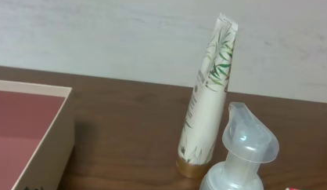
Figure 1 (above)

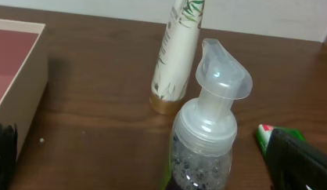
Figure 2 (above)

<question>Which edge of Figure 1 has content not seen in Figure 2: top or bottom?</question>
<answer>top</answer>
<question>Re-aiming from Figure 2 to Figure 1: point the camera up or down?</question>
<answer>up</answer>
